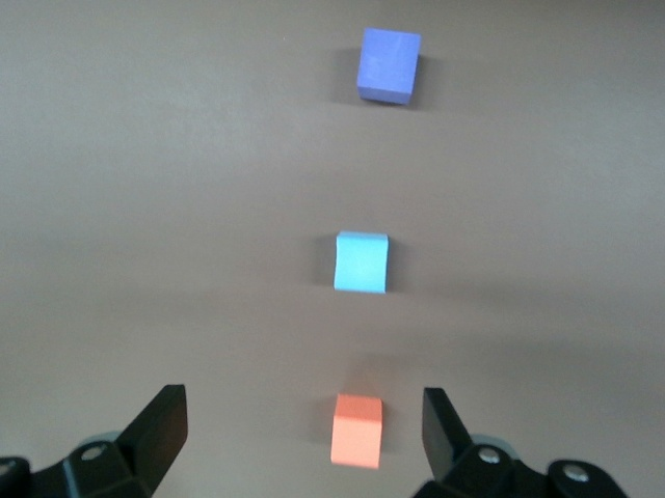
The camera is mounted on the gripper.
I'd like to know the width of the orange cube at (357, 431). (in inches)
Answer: 2.5 inches
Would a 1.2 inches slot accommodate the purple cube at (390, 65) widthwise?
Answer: No
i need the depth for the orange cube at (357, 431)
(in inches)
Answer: 19.8 inches
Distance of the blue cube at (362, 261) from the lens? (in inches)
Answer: 18.2 inches
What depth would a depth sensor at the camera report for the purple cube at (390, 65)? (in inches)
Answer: 16.9 inches
